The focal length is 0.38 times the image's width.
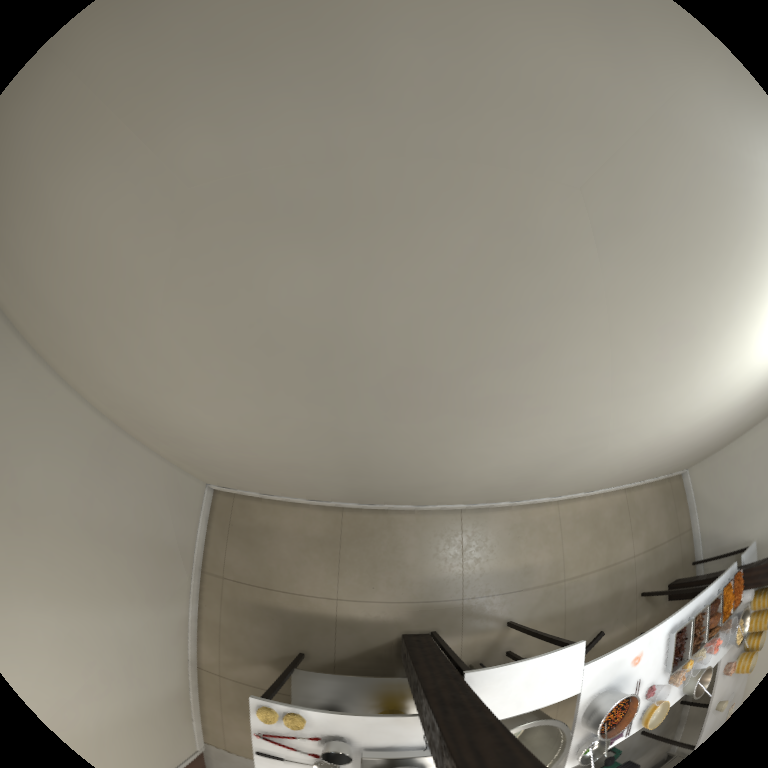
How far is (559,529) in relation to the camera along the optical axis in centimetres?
168.3

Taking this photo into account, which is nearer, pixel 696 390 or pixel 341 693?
pixel 696 390

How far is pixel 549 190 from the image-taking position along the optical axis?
236mm

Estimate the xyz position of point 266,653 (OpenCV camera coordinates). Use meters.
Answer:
(-0.756, 1.734, 1.175)

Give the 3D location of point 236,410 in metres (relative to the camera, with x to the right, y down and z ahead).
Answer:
(-0.393, 0.071, 0.702)

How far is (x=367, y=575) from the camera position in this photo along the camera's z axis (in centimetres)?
154.8

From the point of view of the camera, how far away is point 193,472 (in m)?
1.463

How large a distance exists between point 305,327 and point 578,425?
0.792 metres

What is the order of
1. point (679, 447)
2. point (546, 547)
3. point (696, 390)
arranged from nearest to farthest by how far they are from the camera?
point (696, 390) < point (679, 447) < point (546, 547)

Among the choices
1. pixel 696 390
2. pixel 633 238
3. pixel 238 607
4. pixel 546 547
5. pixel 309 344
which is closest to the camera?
pixel 633 238

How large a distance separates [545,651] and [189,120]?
270.5cm

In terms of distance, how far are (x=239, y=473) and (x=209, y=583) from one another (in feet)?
3.376

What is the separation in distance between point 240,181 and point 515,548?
87.38 inches

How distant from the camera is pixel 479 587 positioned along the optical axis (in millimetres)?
1494

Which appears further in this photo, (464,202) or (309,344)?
(309,344)

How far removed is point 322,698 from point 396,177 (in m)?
2.064

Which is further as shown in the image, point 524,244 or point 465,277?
point 465,277

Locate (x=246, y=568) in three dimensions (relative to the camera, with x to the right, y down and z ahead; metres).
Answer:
(-0.915, 1.228, 1.504)

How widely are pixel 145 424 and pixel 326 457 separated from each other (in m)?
0.760

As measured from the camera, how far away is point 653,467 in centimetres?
135.5

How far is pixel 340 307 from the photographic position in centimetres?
40.9

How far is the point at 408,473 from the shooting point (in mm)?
1096

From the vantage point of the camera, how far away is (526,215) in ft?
0.881
